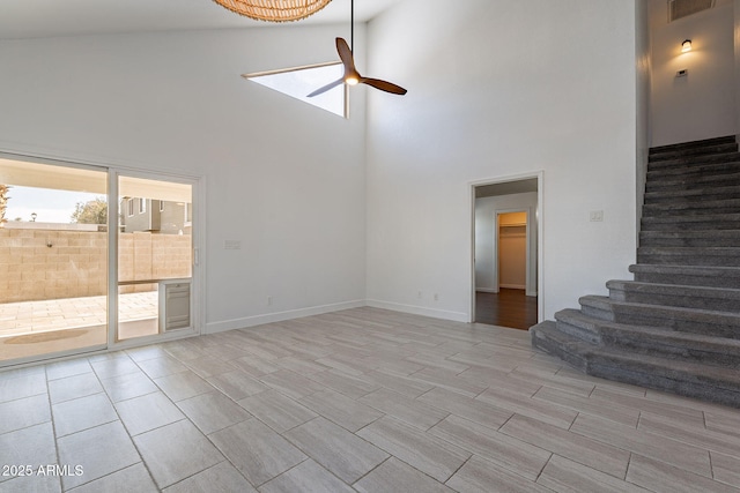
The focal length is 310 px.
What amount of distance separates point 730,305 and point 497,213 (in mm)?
5545

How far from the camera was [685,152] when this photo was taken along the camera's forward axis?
5.06 metres

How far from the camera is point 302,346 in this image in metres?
3.65

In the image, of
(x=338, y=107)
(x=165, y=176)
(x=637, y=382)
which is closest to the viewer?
(x=637, y=382)

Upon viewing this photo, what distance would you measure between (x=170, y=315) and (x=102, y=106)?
2.51 metres

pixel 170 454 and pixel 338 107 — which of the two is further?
pixel 338 107

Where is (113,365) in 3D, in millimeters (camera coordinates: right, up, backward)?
(-2514, -1169, -3082)

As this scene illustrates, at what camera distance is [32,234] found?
10.5 feet

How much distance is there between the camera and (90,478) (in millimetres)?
1555

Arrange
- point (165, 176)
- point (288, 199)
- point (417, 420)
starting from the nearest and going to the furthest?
point (417, 420), point (165, 176), point (288, 199)

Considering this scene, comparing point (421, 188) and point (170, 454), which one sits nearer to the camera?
point (170, 454)

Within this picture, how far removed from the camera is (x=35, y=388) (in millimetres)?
2570

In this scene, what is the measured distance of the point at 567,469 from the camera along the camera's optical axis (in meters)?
1.59

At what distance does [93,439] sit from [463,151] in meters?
5.16

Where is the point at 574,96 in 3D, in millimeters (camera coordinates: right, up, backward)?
(2618, 1928, -4027)

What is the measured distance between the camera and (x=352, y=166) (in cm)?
611

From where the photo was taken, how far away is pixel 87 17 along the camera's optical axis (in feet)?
9.75

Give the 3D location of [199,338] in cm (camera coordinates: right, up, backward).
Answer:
(-217, -118, -400)

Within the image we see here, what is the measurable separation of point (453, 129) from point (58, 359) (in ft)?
19.0

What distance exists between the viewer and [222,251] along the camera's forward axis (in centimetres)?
436

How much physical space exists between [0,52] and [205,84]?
1.82 meters

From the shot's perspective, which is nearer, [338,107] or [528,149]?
[528,149]

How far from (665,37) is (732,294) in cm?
684
